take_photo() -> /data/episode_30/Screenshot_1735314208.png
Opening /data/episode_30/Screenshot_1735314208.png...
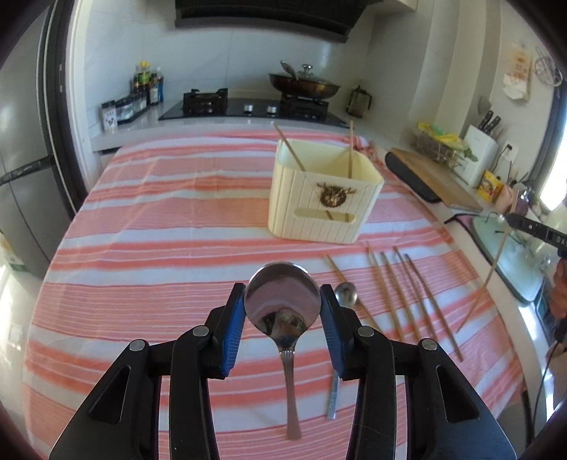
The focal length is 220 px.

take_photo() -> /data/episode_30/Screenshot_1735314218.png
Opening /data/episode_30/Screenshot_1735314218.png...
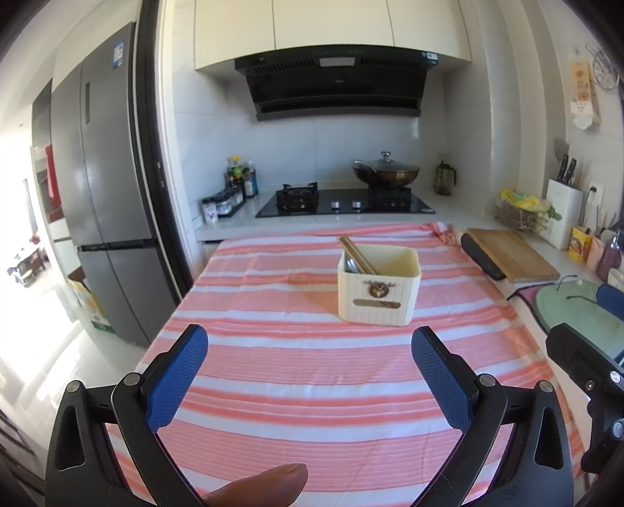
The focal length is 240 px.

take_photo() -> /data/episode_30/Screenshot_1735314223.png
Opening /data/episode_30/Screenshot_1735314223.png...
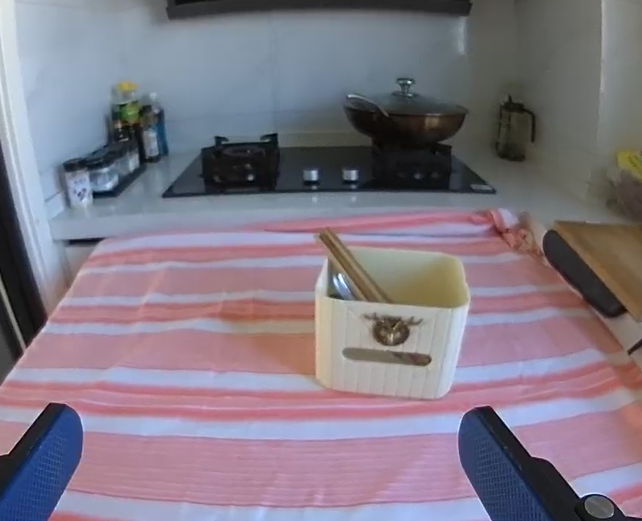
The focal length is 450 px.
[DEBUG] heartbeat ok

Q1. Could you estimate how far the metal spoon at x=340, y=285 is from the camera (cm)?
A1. 52.6 cm

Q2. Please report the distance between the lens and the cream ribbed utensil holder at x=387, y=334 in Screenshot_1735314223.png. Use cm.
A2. 45.3 cm

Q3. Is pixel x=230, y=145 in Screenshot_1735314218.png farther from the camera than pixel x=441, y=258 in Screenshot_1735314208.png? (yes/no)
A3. yes

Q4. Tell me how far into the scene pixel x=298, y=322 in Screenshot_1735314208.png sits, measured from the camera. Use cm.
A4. 10.1 cm

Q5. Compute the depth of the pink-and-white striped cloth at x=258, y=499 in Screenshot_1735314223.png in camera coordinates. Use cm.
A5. 36.6 cm

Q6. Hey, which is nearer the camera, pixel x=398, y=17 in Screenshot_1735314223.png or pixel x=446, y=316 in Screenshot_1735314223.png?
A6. pixel x=446, y=316 in Screenshot_1735314223.png

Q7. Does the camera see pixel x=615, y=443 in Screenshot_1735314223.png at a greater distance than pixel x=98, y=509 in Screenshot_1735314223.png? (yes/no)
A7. yes

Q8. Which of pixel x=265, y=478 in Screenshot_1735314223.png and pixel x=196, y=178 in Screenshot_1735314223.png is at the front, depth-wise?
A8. pixel x=265, y=478 in Screenshot_1735314223.png

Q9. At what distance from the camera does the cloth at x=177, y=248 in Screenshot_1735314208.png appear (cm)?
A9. 30.2 cm

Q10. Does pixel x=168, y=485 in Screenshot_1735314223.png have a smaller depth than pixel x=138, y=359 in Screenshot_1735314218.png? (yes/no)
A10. yes

